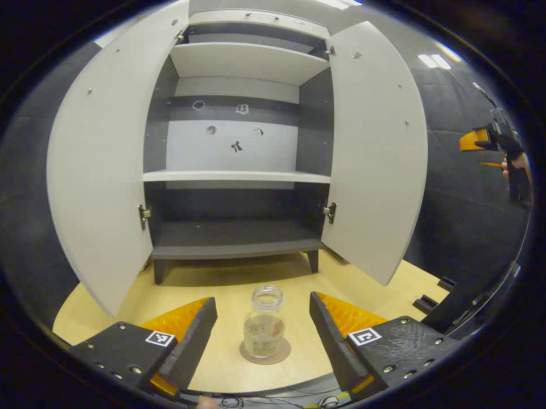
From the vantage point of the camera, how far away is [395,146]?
0.858ft

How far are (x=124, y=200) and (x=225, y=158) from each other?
435mm

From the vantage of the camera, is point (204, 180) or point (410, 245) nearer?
point (204, 180)

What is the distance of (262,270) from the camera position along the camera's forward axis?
50.5 cm

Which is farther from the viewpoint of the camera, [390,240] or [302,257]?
[302,257]

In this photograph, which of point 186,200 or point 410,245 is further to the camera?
point 410,245

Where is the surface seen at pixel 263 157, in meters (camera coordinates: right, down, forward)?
(-0.034, -0.200, 0.659)

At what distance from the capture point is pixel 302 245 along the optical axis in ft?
1.53

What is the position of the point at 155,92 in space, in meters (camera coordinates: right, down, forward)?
(-0.292, -0.332, 0.304)

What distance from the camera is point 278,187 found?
0.68 meters

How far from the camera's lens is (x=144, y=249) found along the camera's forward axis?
0.29 metres

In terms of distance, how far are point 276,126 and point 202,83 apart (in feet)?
1.16

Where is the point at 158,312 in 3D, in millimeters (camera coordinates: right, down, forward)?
(-252, 274, 276)

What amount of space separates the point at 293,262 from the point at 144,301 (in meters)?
0.46

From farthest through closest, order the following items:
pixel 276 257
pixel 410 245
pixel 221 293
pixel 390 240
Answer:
1. pixel 410 245
2. pixel 276 257
3. pixel 221 293
4. pixel 390 240

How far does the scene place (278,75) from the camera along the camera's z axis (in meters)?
0.53

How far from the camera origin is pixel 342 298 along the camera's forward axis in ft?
1.28

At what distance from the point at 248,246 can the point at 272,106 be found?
0.58 meters

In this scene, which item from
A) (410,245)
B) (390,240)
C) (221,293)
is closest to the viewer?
(390,240)

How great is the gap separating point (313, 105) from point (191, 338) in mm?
700

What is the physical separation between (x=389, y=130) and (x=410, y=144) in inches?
2.33

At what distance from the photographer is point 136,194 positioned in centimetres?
27.1

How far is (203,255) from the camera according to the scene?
380mm
